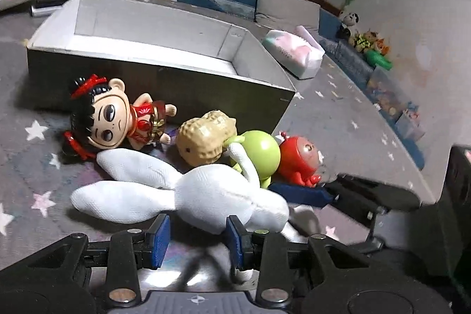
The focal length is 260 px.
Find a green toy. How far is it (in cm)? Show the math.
Position in the image: (262, 149)
Opposite edges: (242, 134), (275, 171)
Size in the image = √((275 - 242)² + (171 - 134)²) = 50 px
True size ≈ 4.9 cm
Distance = focal length × true size / size in the image = 260 × 4.9 / 50 = 25.5 cm
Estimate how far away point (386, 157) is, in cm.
43.5
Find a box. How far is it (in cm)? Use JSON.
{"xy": [244, 79], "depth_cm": 24.9}
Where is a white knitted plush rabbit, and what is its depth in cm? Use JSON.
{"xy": [149, 187], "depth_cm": 17.9}
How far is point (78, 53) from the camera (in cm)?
19.6
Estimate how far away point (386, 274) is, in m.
0.059
